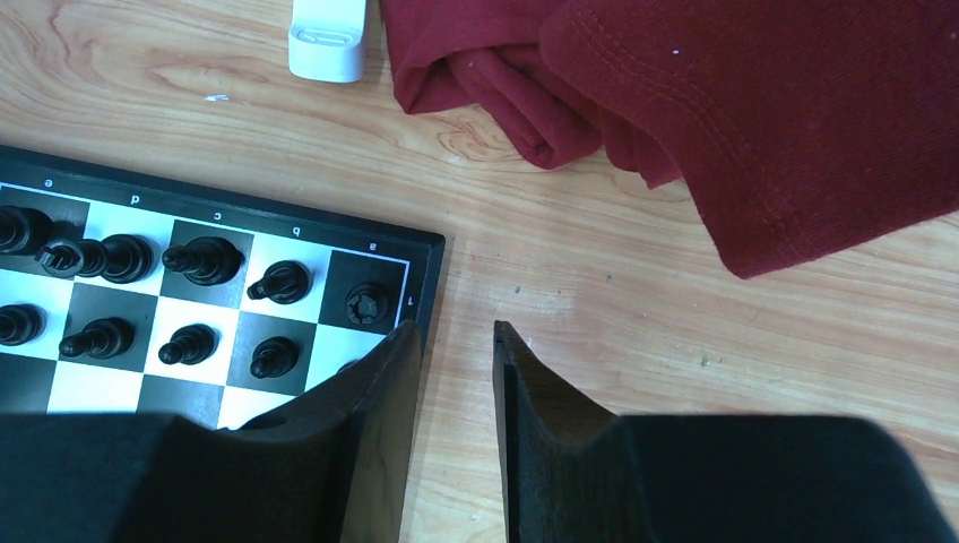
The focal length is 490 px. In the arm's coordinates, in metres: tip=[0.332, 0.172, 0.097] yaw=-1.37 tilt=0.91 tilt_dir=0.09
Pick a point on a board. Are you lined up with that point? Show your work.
Board: at (97, 200)
Going straight down, the gripper lands at: (440, 317)
Error right in the image ≈ -0.136 m
Error up in the image ≈ 0.047 m
Image right, in the arm's axes = (cos(yaw), sin(yaw)) = (cos(-1.37), sin(-1.37)) = (0.199, -0.980)
Image up, in the arm's axes = (-sin(yaw), cos(yaw)) = (0.980, 0.199)
Move = error right * image right + error up * image up = -0.136 * (0.199, -0.980) + 0.047 * (0.980, 0.199) = (0.019, 0.143) m
New position = tip + move = (0.332, 0.172) + (0.019, 0.143) = (0.351, 0.315) m
Distance to move = sqrt(0.019^2 + 0.143^2) = 0.144 m
Lined up (within 0.02 m)? 0.144 >= 0.02, so no
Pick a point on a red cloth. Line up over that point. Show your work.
Red cloth: at (780, 101)
Going straight down, the gripper lands at: (440, 317)
Error right in the image ≈ 0.060 m
Error up in the image ≈ 0.051 m
Image right, in the arm's axes = (cos(yaw), sin(yaw)) = (cos(-1.37), sin(-1.37)) = (0.199, -0.980)
Image up, in the arm's axes = (-sin(yaw), cos(yaw)) = (0.980, 0.199)
Move = error right * image right + error up * image up = 0.060 * (0.199, -0.980) + 0.051 * (0.980, 0.199) = (0.062, -0.049) m
New position = tip + move = (0.332, 0.172) + (0.062, -0.049) = (0.394, 0.123) m
Distance to move = sqrt(0.062^2 + (-0.049)^2) = 0.079 m
Lined up before the move (within 0.02 m)? 0.079 >= 0.02, so no
